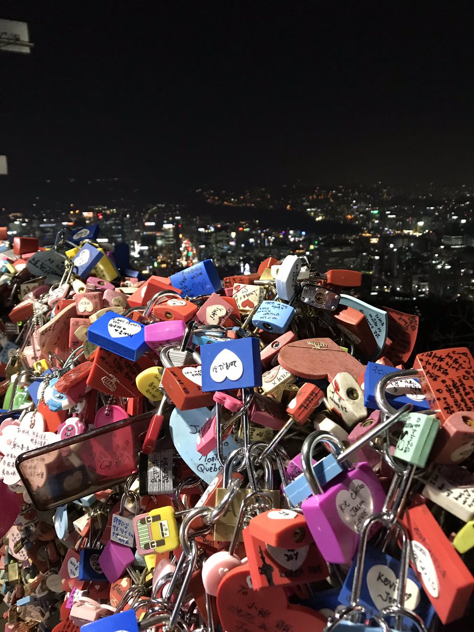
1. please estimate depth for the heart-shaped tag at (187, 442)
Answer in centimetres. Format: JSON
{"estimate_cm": 41.0}
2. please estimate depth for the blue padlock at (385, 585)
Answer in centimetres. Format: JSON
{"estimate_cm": 29.1}
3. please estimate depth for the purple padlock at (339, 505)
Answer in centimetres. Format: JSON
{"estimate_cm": 28.9}
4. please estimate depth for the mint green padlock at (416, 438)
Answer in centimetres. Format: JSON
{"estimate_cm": 28.6}
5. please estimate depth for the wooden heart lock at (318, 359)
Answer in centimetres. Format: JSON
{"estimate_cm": 40.9}
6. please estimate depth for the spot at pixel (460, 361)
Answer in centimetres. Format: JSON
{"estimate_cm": 34.9}
